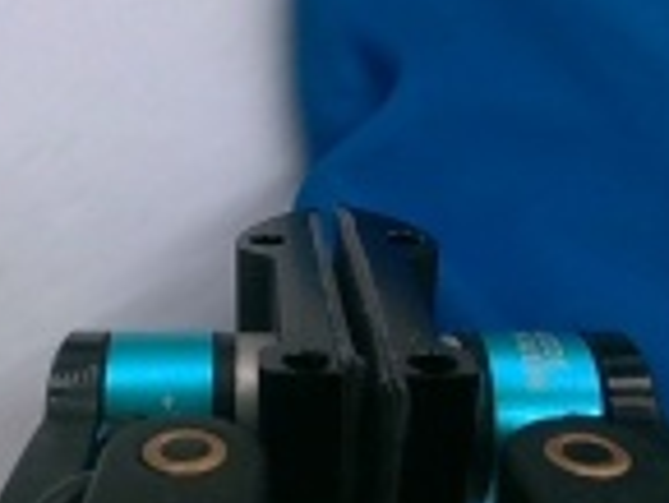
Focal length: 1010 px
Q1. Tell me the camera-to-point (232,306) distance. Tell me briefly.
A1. Close to 139 mm.

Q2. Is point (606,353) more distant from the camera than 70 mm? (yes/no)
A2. Yes

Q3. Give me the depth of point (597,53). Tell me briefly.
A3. Approximately 192 mm.

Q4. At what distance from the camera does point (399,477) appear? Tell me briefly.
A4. 84 mm, roughly.

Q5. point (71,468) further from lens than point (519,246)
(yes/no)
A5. No

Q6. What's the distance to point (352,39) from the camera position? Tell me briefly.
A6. I'd say 172 mm.

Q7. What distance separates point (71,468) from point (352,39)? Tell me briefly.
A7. Just about 109 mm.

